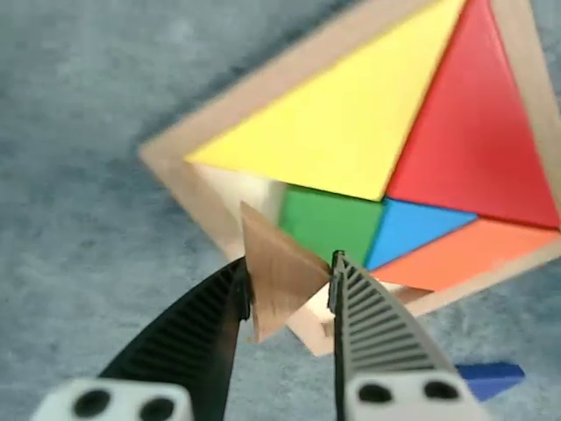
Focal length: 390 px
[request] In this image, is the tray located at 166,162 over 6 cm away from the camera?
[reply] yes
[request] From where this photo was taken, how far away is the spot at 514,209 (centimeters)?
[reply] It's roughly 14.0 cm from the lens.
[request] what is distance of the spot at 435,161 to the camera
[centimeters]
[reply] Approximately 13.2 cm.
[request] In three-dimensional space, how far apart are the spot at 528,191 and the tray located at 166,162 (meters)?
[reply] Roughly 0.125 m in a straight line.
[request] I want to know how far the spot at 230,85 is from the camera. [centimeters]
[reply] About 13.3 cm.
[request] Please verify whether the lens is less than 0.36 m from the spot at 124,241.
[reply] yes
